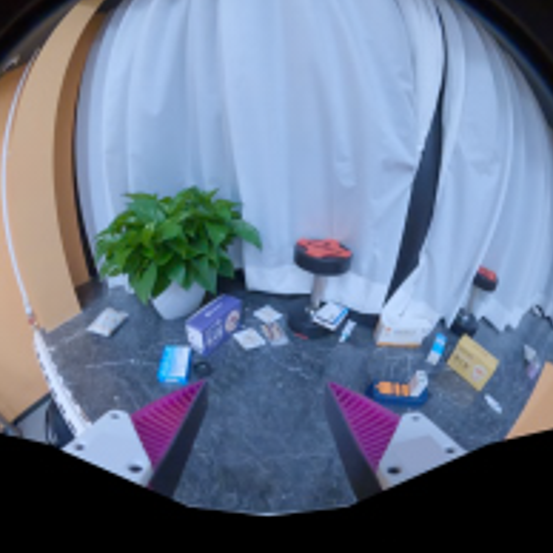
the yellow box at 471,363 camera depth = 54.8 cm.
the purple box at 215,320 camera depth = 63.9 cm.
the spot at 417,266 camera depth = 67.3 cm.
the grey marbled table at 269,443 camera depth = 43.0 cm.
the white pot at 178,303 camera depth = 71.9 cm.
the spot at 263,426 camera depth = 46.8 cm.
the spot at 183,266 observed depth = 59.4 cm.
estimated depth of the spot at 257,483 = 34.4 cm.
